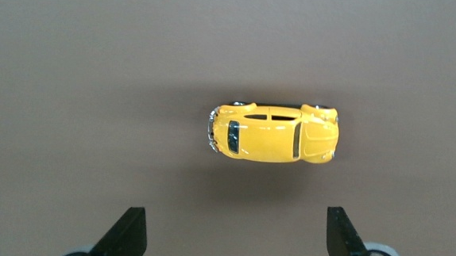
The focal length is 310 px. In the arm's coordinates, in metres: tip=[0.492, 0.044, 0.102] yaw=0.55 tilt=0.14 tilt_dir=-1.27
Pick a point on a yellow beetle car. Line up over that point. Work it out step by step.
Yellow beetle car: pixel (249, 131)
Where the gripper would land: (247, 152)
Offset right in the picture: about 0.003 m
Offset up in the picture: about 0.017 m
Picture right, in the arm's axes = (cos(yaw), sin(yaw)) = (cos(0.55), sin(0.55)) = (0.853, 0.523)
Picture up, in the arm's axes = (-sin(yaw), cos(yaw)) = (-0.523, 0.853)
Move = offset right * picture right + offset up * picture up = 0.003 * (0.853, 0.523) + 0.017 * (-0.523, 0.853) = (-0.006, 0.016) m
Goal = tip + move = (0.492, 0.044) + (-0.006, 0.016) = (0.486, 0.060) m
Length of the move = sqrt((-0.006)^2 + 0.016^2) = 0.017 m
Lined up before the move (within 0.02 m)? 0.017 < 0.02, so yes
